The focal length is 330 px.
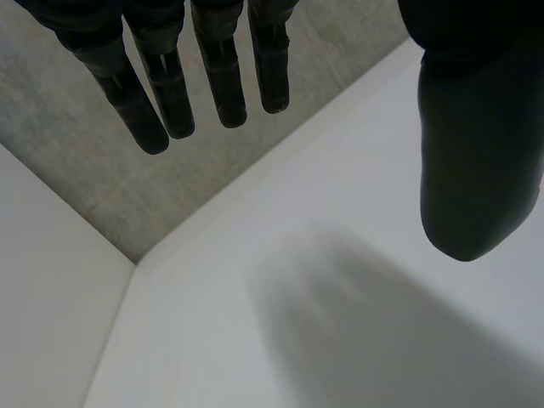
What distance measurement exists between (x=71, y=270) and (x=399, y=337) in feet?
1.627

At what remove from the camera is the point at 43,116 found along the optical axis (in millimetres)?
585

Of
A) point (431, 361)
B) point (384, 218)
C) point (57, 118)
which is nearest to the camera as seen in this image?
point (431, 361)

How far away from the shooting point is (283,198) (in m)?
0.448

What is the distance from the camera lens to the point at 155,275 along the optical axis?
536mm

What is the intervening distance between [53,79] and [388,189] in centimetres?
59.0

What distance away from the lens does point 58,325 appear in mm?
415

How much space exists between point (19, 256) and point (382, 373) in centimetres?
47.9

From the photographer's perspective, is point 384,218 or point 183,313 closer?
point 384,218

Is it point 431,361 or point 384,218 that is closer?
point 431,361

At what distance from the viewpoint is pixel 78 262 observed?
0.532 metres

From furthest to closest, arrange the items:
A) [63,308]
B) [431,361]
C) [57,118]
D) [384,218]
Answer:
[57,118] > [63,308] > [384,218] > [431,361]

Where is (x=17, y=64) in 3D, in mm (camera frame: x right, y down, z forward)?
(-429, -240, 556)

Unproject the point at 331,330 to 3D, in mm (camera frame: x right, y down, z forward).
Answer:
(39, 82, 221)

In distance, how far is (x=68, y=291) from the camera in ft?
1.544

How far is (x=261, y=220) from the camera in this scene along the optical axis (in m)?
0.435

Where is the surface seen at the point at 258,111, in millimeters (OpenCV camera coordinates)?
(-28, -188, 659)

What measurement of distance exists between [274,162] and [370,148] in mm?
231

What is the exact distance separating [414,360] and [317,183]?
26.6cm

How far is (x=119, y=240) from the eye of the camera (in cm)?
67.4

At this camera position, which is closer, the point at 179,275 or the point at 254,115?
the point at 179,275

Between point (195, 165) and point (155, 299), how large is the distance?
29.4 cm

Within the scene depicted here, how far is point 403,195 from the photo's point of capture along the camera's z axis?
0.931 feet
